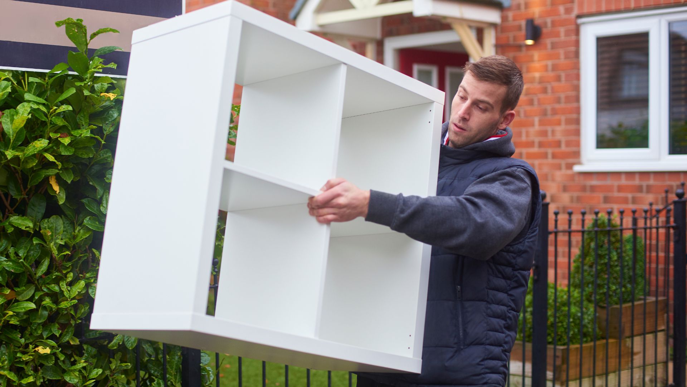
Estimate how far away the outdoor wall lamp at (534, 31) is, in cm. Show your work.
Opposite edges: (532, 18), (531, 44)
Real size ≈ 23.4 cm
Apparent size = √((532 − 531)² + (44 − 18)²) = 26 px
Focal length ≈ 650 px
Distance from the camera = focal length × real size / apparent size = 650 × 23.4 / 26 = 585.0 cm
